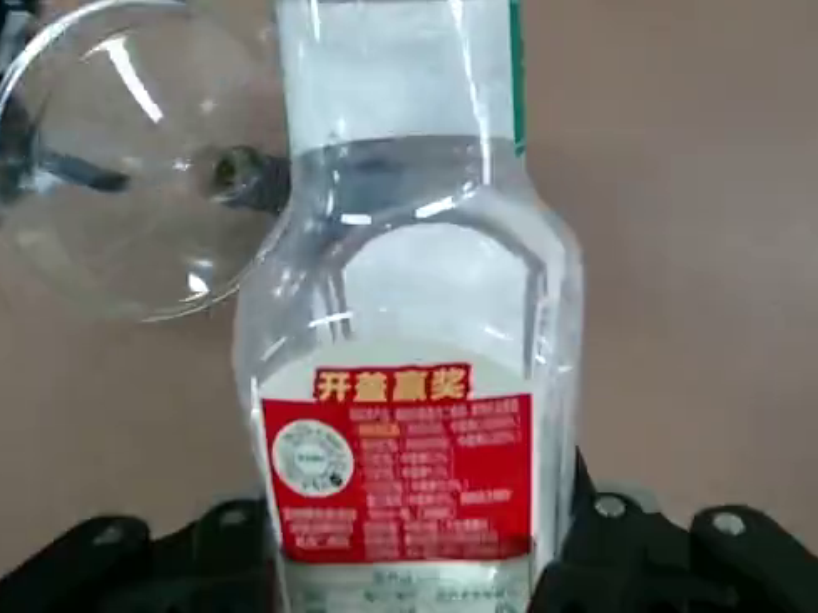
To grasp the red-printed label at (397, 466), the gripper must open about 3.9 cm.
